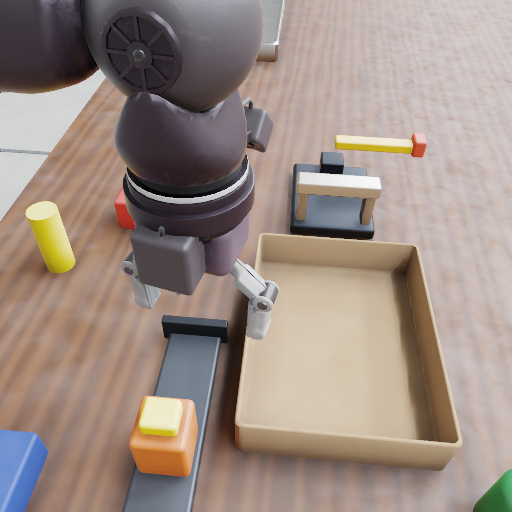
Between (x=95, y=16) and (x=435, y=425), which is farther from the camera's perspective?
(x=435, y=425)

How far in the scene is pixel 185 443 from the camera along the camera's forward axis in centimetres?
39.6

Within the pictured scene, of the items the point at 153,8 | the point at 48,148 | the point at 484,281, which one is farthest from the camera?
the point at 48,148

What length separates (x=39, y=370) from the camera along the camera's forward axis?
20.45 inches

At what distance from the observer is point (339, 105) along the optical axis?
973 millimetres

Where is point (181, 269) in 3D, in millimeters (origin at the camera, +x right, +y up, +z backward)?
(-37, -7, -240)

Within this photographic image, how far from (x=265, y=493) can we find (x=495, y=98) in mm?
938

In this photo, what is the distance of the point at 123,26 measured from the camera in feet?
0.556

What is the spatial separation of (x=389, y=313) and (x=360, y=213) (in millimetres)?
161

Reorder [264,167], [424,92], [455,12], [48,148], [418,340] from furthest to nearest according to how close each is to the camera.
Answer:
[48,148], [455,12], [424,92], [264,167], [418,340]

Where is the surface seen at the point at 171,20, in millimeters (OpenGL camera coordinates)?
(-29, 82, -166)

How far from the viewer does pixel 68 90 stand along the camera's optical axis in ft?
9.356

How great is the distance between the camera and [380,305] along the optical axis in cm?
59.0

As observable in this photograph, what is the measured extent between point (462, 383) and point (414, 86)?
0.741 meters

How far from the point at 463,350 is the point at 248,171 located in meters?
0.415

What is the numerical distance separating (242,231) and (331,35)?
1.149 m

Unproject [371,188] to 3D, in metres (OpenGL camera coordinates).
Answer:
(0.151, 0.088, -0.625)

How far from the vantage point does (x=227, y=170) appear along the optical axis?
0.730ft

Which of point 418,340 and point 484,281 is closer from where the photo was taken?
point 418,340

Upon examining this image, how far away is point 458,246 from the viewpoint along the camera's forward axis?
67.6 cm

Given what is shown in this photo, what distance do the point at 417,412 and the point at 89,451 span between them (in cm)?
32.7

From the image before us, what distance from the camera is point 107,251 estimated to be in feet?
2.147
